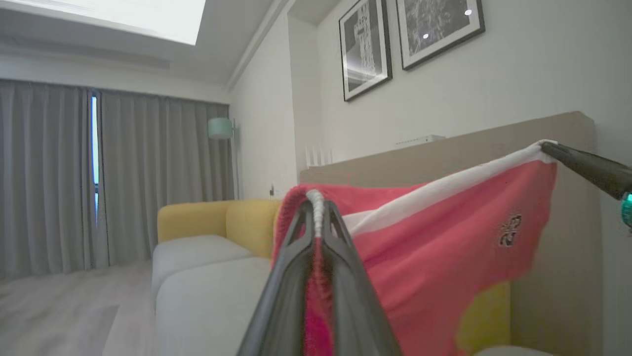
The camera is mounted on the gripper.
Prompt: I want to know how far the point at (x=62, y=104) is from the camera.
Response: around 247.7 cm

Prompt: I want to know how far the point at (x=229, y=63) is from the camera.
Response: around 286.8 cm

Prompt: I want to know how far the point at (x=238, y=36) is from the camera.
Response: around 243.7 cm

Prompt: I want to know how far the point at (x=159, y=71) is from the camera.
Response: around 294.3 cm

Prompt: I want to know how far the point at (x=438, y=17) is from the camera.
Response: around 113.3 cm

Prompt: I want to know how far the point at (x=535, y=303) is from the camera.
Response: around 67.3 cm

